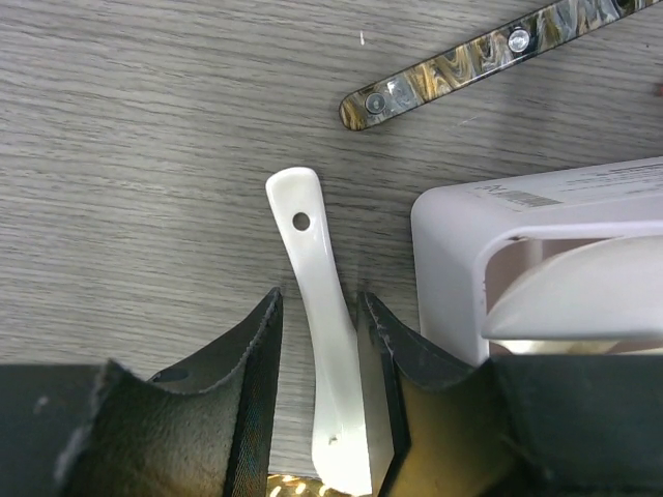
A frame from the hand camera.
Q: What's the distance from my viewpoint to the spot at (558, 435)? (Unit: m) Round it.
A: 0.03
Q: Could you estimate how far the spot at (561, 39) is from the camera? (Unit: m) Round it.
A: 0.12
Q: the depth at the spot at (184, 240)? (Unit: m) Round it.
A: 0.15
